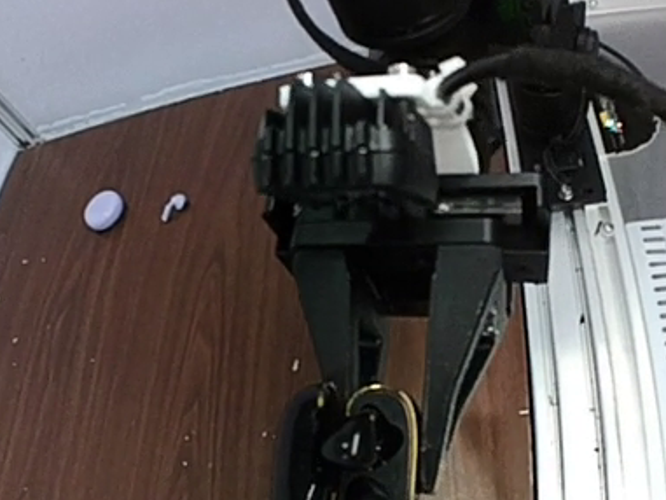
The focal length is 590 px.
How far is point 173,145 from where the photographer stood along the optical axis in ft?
2.23

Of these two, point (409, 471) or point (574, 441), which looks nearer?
point (409, 471)

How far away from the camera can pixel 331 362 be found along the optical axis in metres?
0.18

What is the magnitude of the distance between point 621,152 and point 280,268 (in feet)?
1.05

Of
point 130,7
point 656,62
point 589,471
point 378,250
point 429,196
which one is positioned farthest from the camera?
point 130,7

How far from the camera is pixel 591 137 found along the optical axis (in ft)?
1.57

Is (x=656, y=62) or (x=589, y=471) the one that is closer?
(x=589, y=471)

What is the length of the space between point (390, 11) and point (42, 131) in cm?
83.9

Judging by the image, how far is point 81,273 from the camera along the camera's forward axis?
24.34 inches

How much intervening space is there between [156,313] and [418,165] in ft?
1.53

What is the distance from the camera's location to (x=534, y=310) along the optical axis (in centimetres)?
42.6

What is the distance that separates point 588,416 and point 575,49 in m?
0.26

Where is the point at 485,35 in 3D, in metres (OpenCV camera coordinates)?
(0.069, -0.097, 0.250)

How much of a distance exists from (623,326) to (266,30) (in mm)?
533

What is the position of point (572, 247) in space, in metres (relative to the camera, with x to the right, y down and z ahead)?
(0.190, -0.002, 0.442)

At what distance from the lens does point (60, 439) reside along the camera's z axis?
0.51 meters

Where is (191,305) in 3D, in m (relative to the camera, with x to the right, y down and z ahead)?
(-0.133, 0.051, 0.541)

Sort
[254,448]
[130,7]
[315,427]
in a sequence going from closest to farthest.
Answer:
[315,427], [254,448], [130,7]

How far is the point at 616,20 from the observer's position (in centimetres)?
55.7

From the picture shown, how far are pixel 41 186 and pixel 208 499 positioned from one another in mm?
522

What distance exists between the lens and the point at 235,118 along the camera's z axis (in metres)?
0.67

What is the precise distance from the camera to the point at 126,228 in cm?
62.9

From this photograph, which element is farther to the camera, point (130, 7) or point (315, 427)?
point (130, 7)
